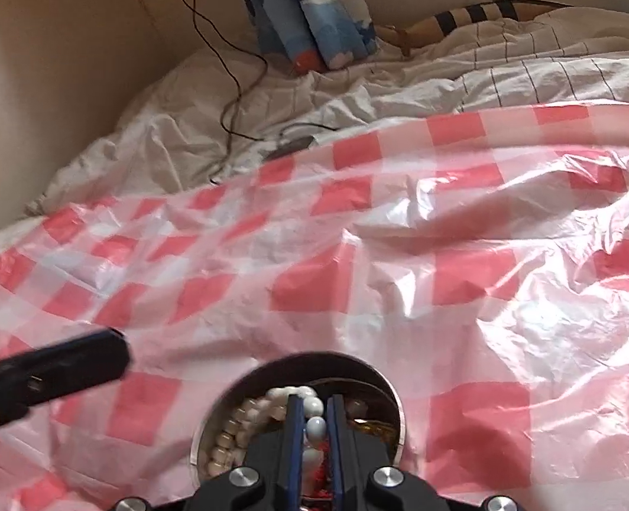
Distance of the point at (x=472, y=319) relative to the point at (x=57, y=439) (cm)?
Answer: 35.5 cm
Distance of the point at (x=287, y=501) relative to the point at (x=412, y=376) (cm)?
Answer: 13.1 cm
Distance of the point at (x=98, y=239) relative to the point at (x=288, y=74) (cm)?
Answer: 47.8 cm
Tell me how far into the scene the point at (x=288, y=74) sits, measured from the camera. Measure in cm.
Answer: 67.8 cm
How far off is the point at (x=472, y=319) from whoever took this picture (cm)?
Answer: 18.7 cm
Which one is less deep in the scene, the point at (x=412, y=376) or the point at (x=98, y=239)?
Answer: the point at (x=412, y=376)
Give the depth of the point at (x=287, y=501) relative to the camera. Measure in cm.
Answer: 6.6 cm
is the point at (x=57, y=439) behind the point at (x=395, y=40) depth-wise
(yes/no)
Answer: no
